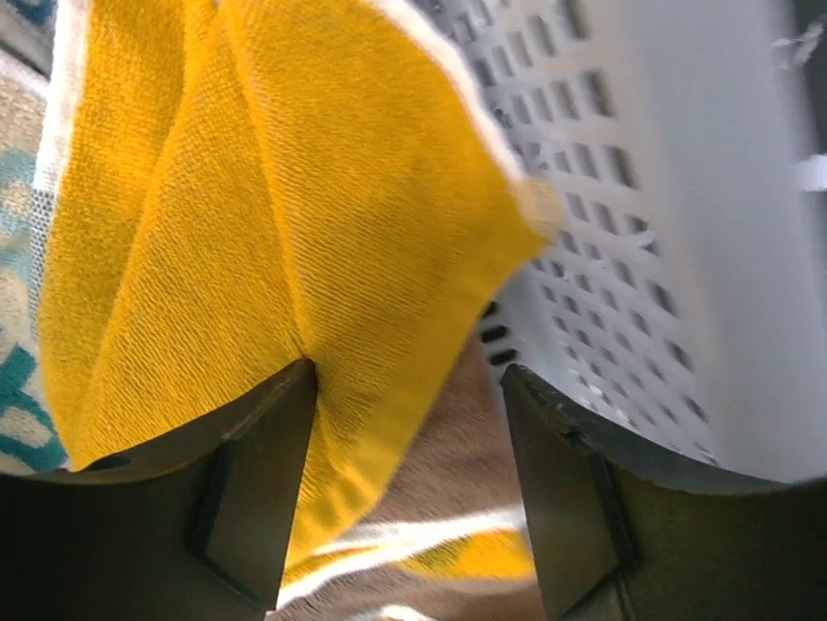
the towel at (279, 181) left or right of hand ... Left
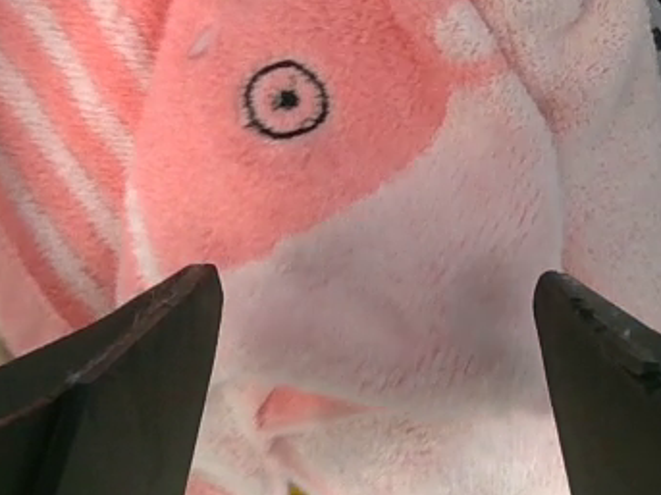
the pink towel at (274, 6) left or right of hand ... Left
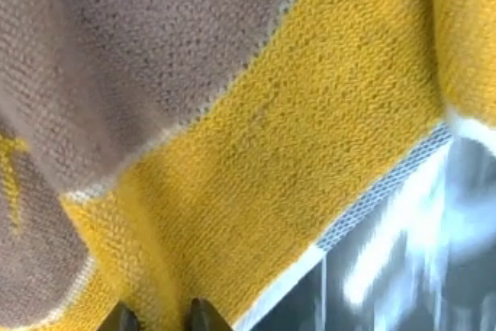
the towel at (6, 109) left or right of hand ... Left
